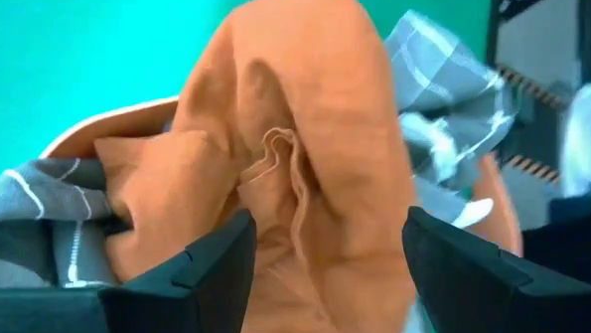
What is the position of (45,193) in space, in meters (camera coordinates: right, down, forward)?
(-0.104, 0.011, 0.133)

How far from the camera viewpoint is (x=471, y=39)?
0.442 metres

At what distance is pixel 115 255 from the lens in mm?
149

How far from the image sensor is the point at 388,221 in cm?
13.9

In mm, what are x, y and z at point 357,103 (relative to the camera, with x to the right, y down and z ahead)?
(26, -26, 135)

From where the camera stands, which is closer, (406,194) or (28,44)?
(406,194)

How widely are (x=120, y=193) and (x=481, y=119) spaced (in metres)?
0.209

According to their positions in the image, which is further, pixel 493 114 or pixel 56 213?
pixel 493 114

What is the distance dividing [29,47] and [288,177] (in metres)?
0.263

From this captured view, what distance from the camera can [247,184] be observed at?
154mm

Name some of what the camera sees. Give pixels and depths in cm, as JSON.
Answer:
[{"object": "rust-orange towel", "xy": [306, 166], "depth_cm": 14.7}]

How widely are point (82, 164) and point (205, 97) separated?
70 millimetres

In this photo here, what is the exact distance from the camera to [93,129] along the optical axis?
0.166m

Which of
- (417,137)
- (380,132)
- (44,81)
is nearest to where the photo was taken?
(380,132)

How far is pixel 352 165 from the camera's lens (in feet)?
0.454

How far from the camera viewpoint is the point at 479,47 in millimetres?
444

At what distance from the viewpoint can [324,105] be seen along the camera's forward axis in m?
0.137

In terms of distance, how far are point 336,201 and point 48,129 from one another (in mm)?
247
